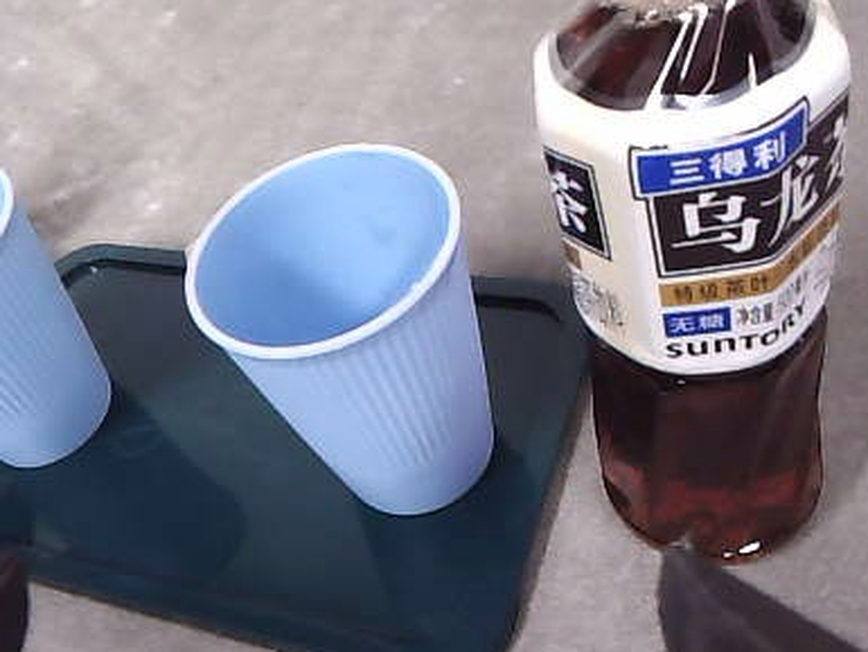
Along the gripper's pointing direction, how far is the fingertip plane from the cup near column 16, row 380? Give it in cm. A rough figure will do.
About 24 cm
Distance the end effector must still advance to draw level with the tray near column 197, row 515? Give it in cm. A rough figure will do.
About 22 cm
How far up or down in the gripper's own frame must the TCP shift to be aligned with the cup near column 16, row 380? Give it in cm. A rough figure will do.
8 cm down
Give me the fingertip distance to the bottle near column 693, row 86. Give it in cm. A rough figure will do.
About 12 cm
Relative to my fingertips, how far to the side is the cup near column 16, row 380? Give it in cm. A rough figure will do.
12 cm left
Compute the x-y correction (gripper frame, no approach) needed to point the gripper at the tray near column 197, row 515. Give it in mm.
54 mm left, then 125 mm down
